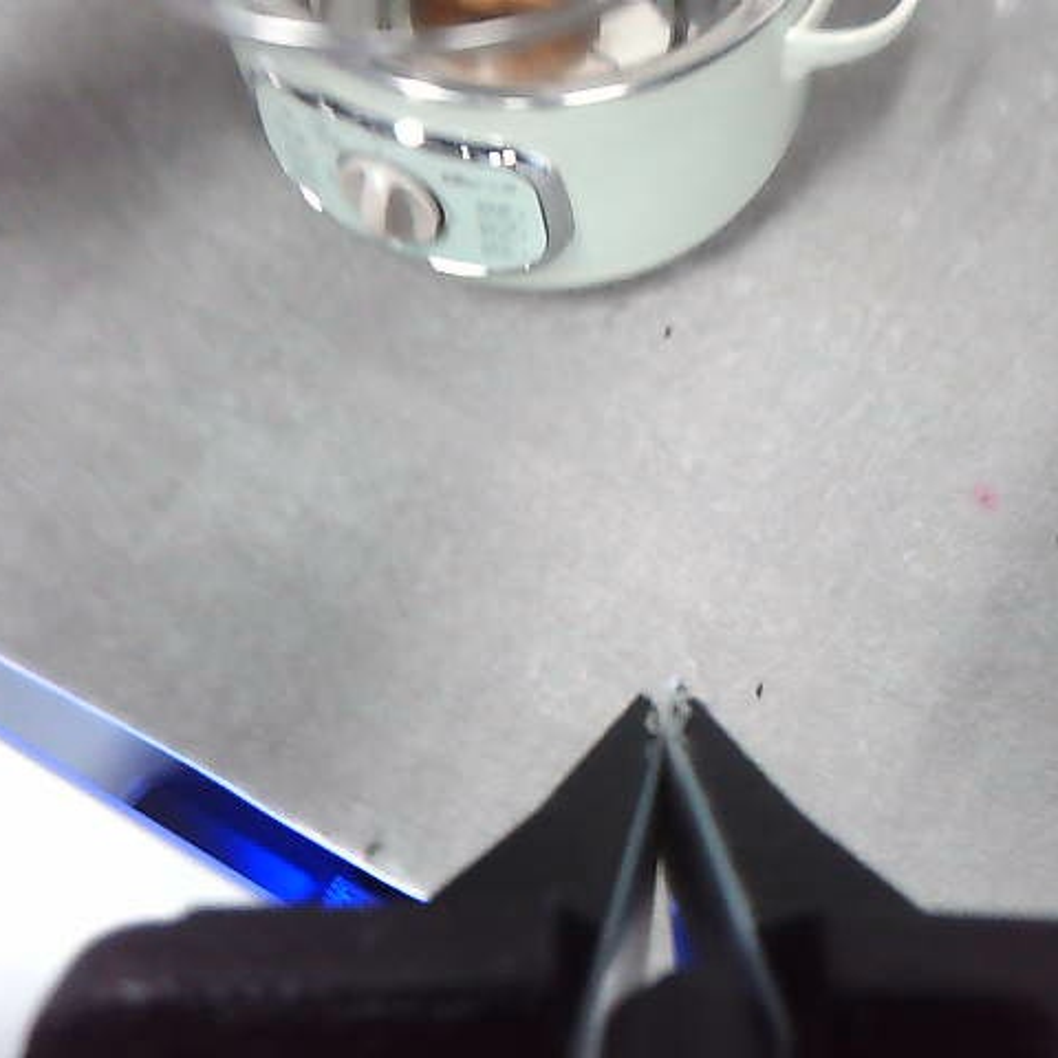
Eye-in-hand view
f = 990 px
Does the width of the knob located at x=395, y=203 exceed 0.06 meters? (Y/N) N
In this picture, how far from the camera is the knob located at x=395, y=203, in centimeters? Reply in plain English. Looking through the camera, the knob located at x=395, y=203 is about 36.0 centimeters away.
